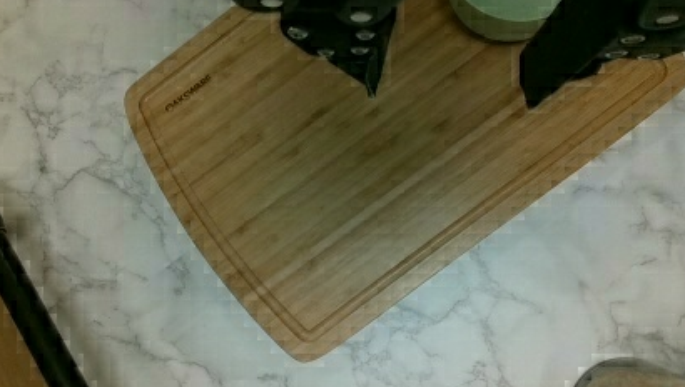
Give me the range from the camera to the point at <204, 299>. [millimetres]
453 mm

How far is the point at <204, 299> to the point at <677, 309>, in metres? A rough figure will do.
0.39 m

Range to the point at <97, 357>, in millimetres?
459 mm

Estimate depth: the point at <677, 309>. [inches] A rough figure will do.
16 in

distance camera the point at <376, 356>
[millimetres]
429 mm

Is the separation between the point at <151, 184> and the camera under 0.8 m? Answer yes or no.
yes

